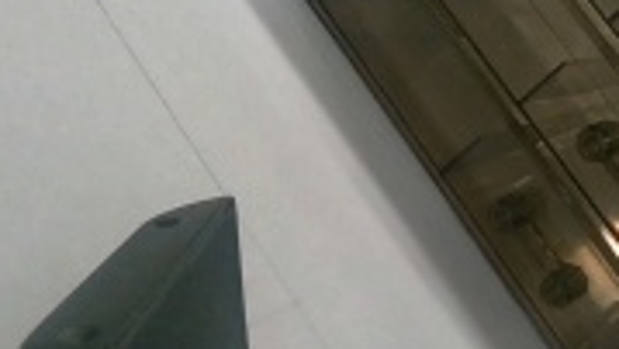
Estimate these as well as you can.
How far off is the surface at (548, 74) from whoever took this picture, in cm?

19.5 centimetres

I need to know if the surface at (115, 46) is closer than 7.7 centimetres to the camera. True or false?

False

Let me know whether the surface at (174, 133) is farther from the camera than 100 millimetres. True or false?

True

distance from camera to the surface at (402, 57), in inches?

8.9 inches

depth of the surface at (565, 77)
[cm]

19.2 centimetres

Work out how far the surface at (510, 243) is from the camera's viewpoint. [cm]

21.0 centimetres

